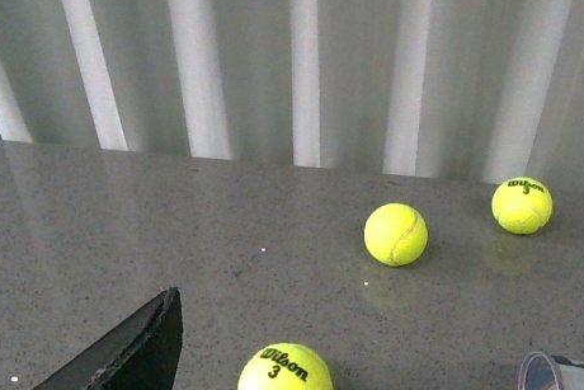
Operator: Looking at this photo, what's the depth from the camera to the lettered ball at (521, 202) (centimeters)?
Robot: I'd estimate 58.7 cm.
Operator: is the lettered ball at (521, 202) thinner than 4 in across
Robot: Yes.
